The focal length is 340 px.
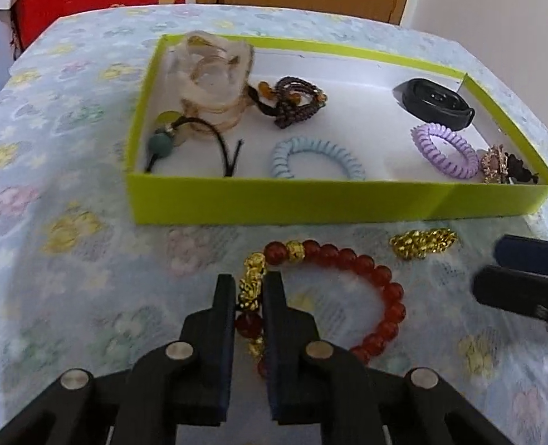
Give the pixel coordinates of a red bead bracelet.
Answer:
[386,294]

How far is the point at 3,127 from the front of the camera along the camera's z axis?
0.576ft

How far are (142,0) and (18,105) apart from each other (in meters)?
0.586

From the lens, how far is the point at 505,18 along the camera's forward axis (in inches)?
34.28

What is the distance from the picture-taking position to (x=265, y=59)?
0.240m

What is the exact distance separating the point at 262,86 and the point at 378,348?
183mm

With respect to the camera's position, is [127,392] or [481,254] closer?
[127,392]

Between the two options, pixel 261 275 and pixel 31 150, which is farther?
pixel 31 150

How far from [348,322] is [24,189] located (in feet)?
0.580

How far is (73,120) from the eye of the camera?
0.190m

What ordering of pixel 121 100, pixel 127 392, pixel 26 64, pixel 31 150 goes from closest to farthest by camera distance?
pixel 127 392 → pixel 31 150 → pixel 121 100 → pixel 26 64

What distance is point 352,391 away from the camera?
6.8 cm

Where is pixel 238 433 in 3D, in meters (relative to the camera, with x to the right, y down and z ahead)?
(-0.011, 0.076, 0.105)

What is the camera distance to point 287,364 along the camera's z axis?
0.080m

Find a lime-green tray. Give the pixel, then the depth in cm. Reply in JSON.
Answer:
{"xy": [336, 201], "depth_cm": 15.5}

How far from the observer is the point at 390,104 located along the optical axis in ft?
0.836

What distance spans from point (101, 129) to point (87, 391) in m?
0.171

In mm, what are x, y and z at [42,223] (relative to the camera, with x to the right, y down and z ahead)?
(-113, 3, 141)

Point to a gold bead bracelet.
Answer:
(421, 242)

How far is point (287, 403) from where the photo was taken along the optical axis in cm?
7.0
